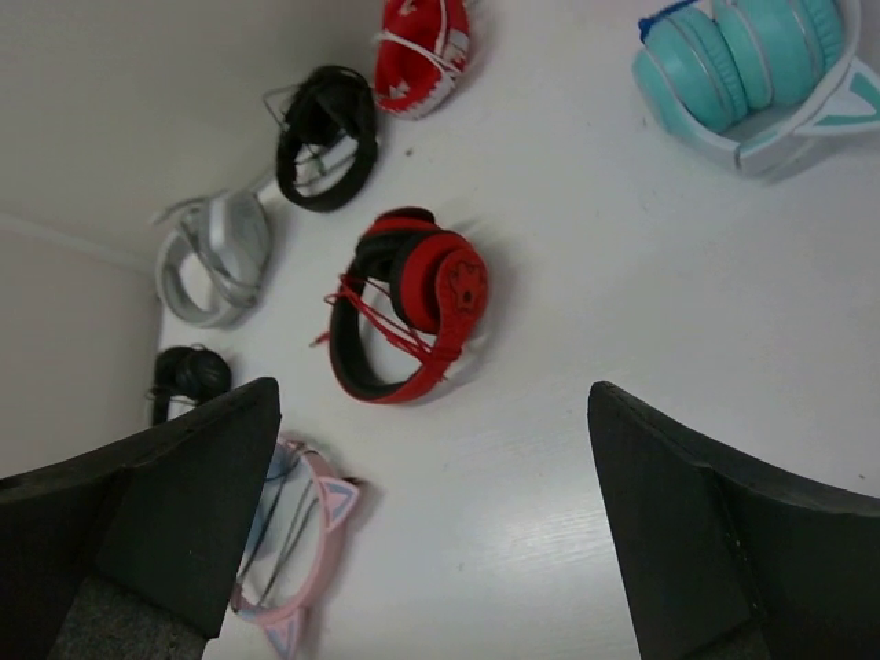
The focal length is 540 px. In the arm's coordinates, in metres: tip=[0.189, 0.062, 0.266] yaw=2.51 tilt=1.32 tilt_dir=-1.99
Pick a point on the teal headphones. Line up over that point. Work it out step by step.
Teal headphones: at (765, 54)
Spot straight below the gripper: (709, 475)
Offset right in the image ≈ 0.088 m
Offset up in the image ≈ 0.235 m
Image right, in the arm's axes = (cos(yaw), sin(yaw)) = (cos(2.51), sin(2.51)) = (-0.807, 0.590)
Image up, in the arm's axes = (-sin(yaw), cos(yaw)) = (-0.590, -0.807)
Move = offset right · image right + offset up · image up = 0.088 · (-0.807, 0.590) + 0.235 · (-0.590, -0.807) = (-0.210, -0.138) m
Goal = tip + move = (0.189, 0.062) + (-0.210, -0.138) = (-0.021, -0.076) m
Distance to move = √((-0.210)² + (-0.138)²) = 0.251 m
Lined up before the move (within 0.02 m)? 0.251 ≥ 0.02, so no
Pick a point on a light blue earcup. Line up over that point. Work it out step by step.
Light blue earcup: at (685, 61)
Spot straight below the gripper: (709, 475)
Offset right in the image ≈ 0.046 m (measured parallel to the ground, though from here the point appears left of the landing spot)
Offset up in the image ≈ 0.250 m
Image right, in the arm's axes = (cos(yaw), sin(yaw)) = (cos(2.51), sin(2.51)) = (-0.807, 0.590)
Image up, in the arm's axes = (-sin(yaw), cos(yaw)) = (-0.590, -0.807)
Move = offset right · image right + offset up · image up = 0.046 · (-0.807, 0.590) + 0.250 · (-0.590, -0.807) = (-0.185, -0.175) m
Goal = tip + move = (0.189, 0.062) + (-0.185, -0.175) = (0.004, -0.113) m
Distance to move = √((-0.185)² + (-0.175)²) = 0.255 m
Lined up before the move (within 0.02 m)? 0.255 ≥ 0.02, so no
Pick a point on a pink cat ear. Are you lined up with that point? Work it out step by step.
Pink cat ear: at (344, 494)
Spot straight below the gripper: (709, 475)
Offset right in the image ≈ -0.307 m
Offset up in the image ≈ 0.000 m
Image right, in the arm's axes = (cos(yaw), sin(yaw)) = (cos(2.51), sin(2.51)) = (-0.807, 0.590)
Image up, in the arm's axes = (-sin(yaw), cos(yaw)) = (-0.590, -0.807)
Move = offset right · image right + offset up · image up = -0.307 · (-0.807, 0.590) + 0.000 · (-0.590, -0.807) = (0.248, -0.181) m
Goal = tip + move = (0.189, 0.062) + (0.248, -0.181) = (0.437, -0.119) m
Distance to move = √(0.248² + (-0.181)²) = 0.307 m
Lined up (within 0.02 m)? 0.307 ≥ 0.02, so no
